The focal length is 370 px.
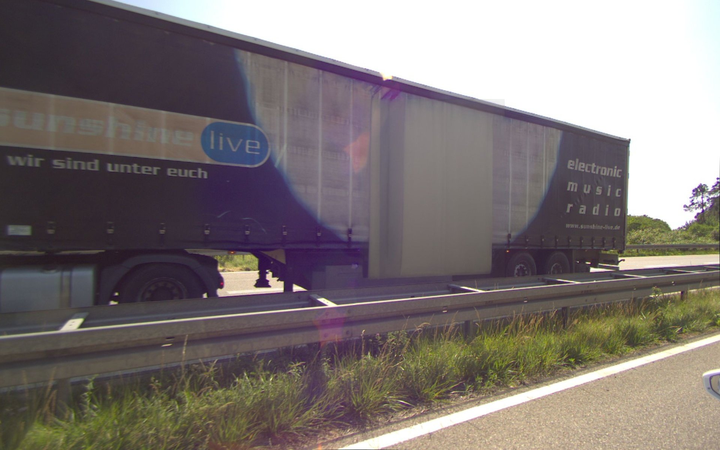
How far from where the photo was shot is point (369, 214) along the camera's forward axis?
6.22m

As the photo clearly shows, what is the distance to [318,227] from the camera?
18.8ft

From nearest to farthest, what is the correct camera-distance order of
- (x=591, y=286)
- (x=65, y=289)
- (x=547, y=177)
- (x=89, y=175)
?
1. (x=65, y=289)
2. (x=89, y=175)
3. (x=591, y=286)
4. (x=547, y=177)

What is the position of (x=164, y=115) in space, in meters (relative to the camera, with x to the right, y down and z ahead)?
(-2.50, -1.35, 4.65)

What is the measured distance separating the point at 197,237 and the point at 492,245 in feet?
18.6

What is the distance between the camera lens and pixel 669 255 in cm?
2174

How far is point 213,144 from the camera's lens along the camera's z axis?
16.3 ft

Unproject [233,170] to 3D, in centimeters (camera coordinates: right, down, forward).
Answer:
(-178, -76, 508)

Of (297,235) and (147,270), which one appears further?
(297,235)

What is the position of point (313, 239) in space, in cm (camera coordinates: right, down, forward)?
(-77, 18, 575)

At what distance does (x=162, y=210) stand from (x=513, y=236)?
678cm

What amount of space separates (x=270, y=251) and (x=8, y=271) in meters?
2.89

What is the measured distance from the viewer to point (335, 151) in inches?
231

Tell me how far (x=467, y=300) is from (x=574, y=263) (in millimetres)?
6799

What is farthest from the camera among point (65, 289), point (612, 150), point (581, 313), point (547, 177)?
point (612, 150)

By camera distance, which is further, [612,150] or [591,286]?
[612,150]

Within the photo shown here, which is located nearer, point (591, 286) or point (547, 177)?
point (591, 286)

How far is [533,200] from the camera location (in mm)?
8352

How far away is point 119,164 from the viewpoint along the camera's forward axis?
14.6ft

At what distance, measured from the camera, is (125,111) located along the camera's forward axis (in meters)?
4.40

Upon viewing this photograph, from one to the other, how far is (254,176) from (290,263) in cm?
137

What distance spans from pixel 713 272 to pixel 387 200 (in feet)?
22.5

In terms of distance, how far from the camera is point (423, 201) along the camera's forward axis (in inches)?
267
